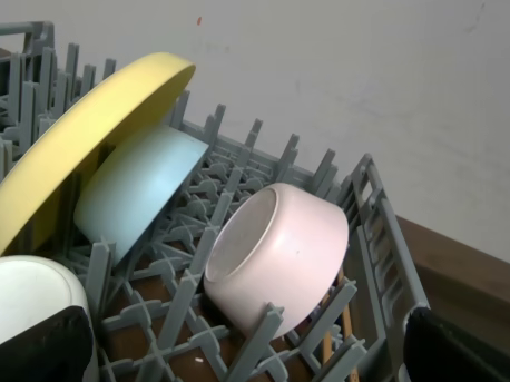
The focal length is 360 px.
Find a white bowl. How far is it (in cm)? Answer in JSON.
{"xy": [276, 256], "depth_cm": 22.3}
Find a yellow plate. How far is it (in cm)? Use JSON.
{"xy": [130, 100], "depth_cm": 17.5}
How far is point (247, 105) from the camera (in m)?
0.588
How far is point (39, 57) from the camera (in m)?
0.490
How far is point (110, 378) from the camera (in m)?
0.214
